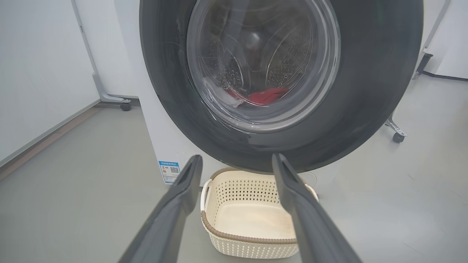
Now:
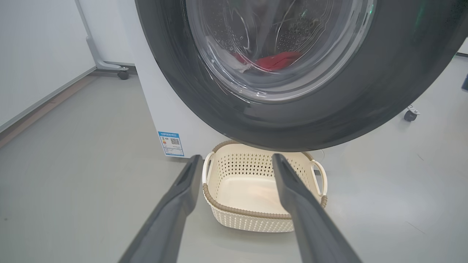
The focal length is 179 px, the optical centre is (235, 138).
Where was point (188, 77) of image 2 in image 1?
[188, 112]
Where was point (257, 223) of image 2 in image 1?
[255, 249]
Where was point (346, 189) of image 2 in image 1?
[341, 212]
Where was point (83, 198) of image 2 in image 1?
[83, 228]
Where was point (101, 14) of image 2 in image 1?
[108, 53]
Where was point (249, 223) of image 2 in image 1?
[248, 250]
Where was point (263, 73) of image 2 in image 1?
[255, 107]
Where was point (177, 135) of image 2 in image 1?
[176, 164]
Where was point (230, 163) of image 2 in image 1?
[227, 190]
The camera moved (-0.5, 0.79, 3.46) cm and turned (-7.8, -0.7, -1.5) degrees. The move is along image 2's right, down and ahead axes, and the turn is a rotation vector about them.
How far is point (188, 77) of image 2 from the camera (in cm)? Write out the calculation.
Match in image 1: (188, 112)
Lens distortion: small
Corrected for the turn = (188, 112) rotated by (7.8, 0.7, 1.5) degrees = (190, 85)
Parallax in y = 85 - 77 = 8 px, too small to triangulate
Depth ≈ 38.3 cm
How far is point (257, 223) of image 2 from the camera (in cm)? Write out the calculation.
Match in image 1: (255, 249)
Lens distortion: small
Corrected for the turn = (255, 249) rotated by (7.8, 0.7, 1.5) degrees = (253, 218)
Parallax in y = 218 - 223 = -5 px, too small to triangulate
Depth ≈ 38.7 cm
